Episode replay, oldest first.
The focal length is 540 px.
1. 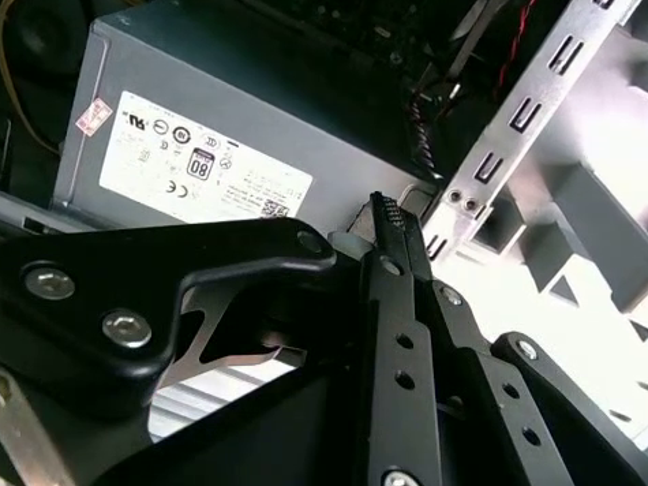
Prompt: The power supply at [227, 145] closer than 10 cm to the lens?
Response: No.

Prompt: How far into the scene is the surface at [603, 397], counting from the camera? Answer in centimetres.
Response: About 46.7 cm.

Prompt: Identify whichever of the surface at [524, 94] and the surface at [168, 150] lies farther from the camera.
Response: The surface at [168, 150].

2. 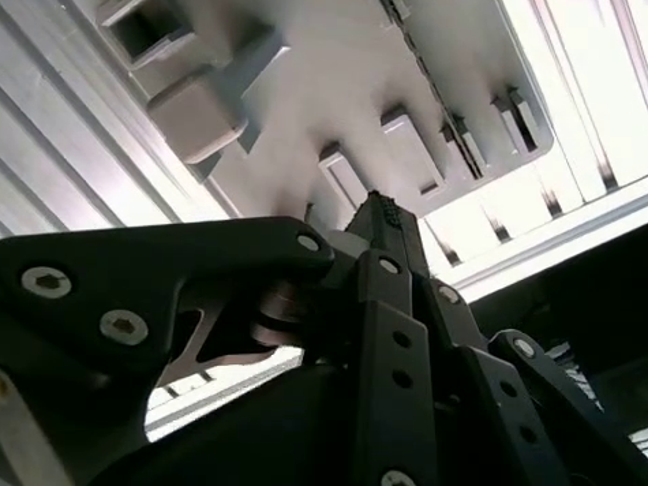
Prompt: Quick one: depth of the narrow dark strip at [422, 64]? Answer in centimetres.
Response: About 32.4 cm.

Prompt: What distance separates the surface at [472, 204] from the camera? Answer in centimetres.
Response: About 37.7 cm.

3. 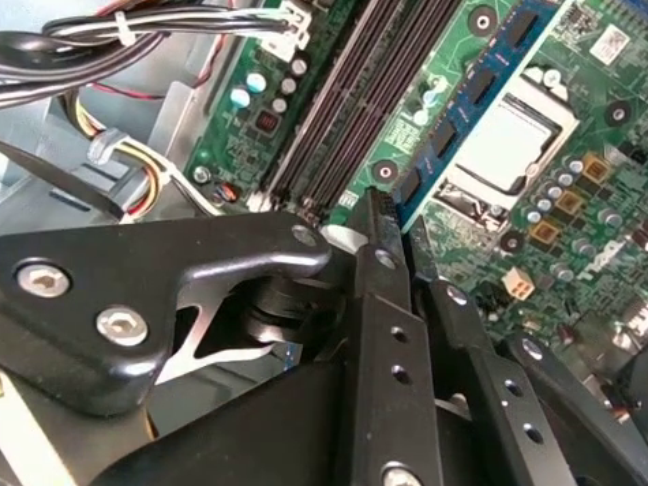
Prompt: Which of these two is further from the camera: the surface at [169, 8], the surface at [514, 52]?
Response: The surface at [169, 8].

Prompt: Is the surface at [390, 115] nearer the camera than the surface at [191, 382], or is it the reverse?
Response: The surface at [390, 115].

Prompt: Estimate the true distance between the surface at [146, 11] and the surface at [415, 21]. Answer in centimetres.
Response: About 10.2 cm.

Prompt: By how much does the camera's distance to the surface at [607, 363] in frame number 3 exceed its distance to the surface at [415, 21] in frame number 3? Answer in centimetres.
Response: About 4.6 cm.

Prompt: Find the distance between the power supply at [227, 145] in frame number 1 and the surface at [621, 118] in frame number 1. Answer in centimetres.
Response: About 26.6 cm.

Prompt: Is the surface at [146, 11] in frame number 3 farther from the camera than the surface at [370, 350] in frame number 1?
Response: Yes.

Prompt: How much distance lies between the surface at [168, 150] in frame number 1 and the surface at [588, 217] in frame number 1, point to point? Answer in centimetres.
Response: About 24.8 cm.

